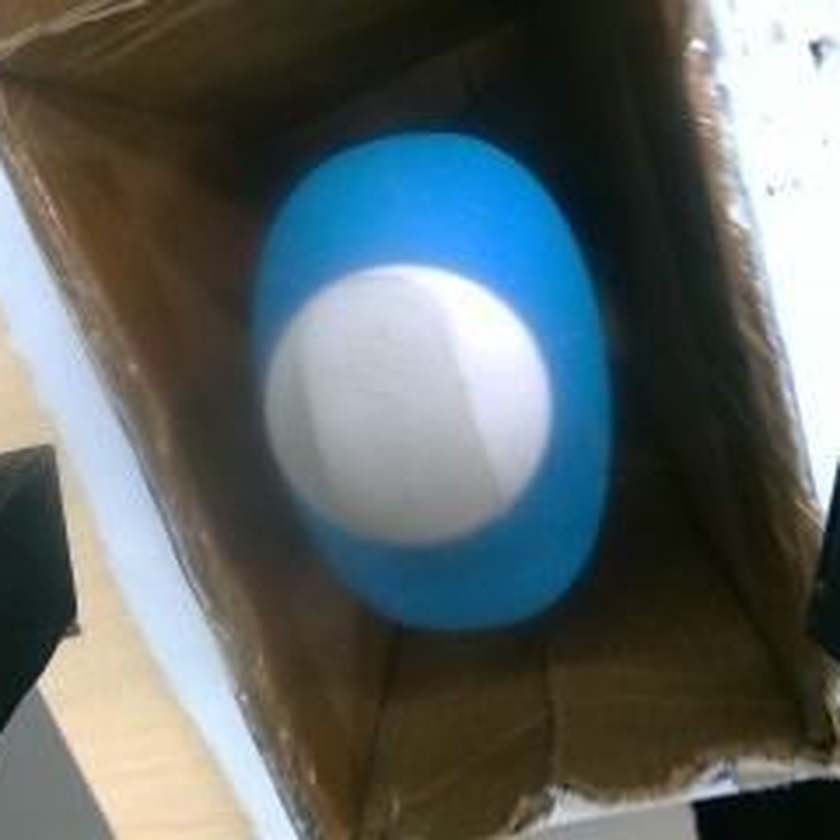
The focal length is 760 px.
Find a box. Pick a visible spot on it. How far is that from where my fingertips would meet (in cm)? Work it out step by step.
Where the fingertips would meet: at (425, 471), depth ≈ 11.4 cm
Box: at (166, 106), depth ≈ 16.3 cm
Ahead = object depth − fingertip depth = 16.3 − 11.4 = 4.9 cm
Right of the fingertips ≈ -5.1 cm
Down from the fingertips ≈ -7.5 cm
Distance = √(ahead² + right² + down²) = √(4.9² + (-5.1)² + (-7.5)²) = 10.3 cm
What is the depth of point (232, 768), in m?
0.35
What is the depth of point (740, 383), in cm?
11.2
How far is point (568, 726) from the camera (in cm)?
14.4
